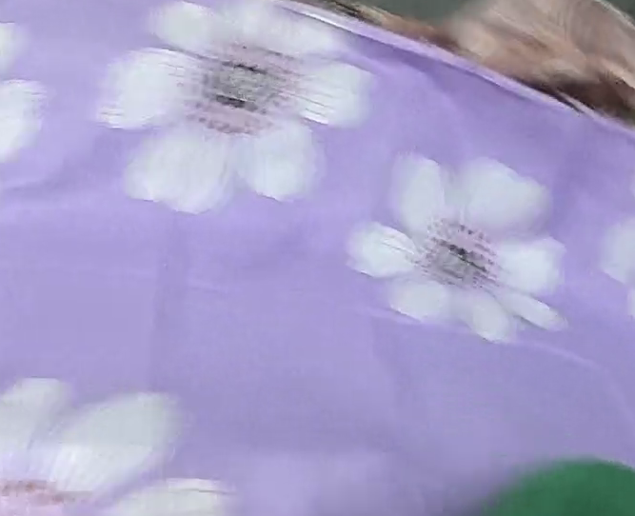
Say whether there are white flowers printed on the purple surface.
Yes, there are.

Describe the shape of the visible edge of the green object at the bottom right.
Curved and rounded

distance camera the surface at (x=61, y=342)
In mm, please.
372 mm.

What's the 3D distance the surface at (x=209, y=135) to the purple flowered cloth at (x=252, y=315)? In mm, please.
191 mm.

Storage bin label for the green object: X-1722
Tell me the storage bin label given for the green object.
The storage bin label for the green object is X-1722.

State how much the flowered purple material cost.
I can't tell its price from the photo.

